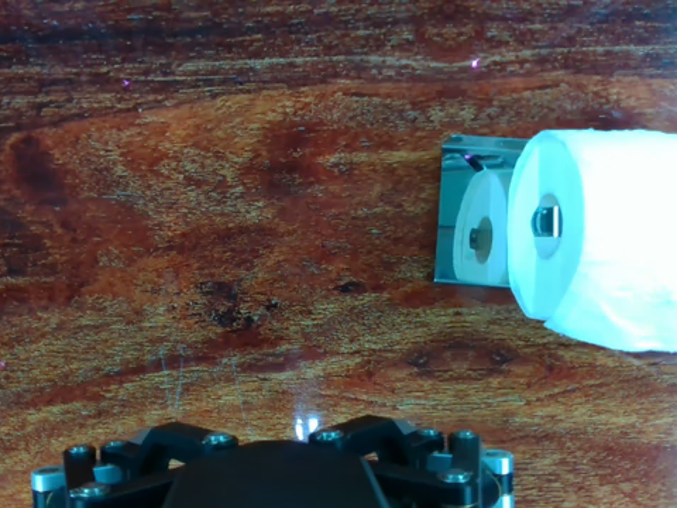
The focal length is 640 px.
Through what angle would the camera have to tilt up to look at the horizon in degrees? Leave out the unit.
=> 83
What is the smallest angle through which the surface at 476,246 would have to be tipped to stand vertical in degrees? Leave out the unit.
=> 87
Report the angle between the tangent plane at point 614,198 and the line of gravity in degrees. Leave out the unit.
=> 78
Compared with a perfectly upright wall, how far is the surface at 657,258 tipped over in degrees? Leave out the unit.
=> 78
